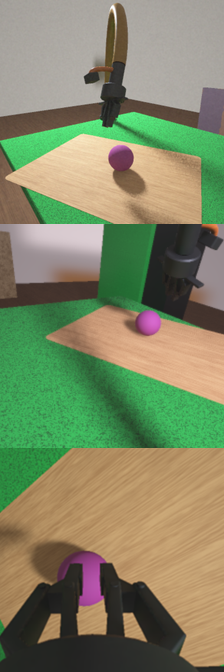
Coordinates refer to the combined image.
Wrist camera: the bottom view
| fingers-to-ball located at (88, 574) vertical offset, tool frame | 3.6 centimetres down |
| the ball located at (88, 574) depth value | 18.6 centimetres |
